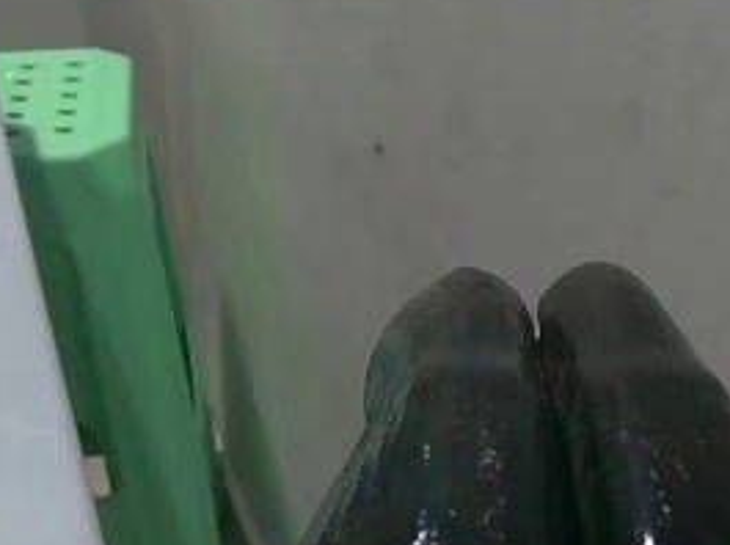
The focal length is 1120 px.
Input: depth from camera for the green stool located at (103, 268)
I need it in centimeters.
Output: Approximately 84.1 cm.
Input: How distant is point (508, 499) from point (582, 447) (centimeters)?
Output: Around 0.8 cm.
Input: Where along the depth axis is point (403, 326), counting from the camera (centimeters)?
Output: The camera is 9.1 cm from point (403, 326).
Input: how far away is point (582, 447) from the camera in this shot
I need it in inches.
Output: Point (582, 447) sits about 2.8 in away.
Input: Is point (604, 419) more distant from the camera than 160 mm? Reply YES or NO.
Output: NO
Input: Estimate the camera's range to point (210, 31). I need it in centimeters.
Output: Estimated at 102.5 cm.
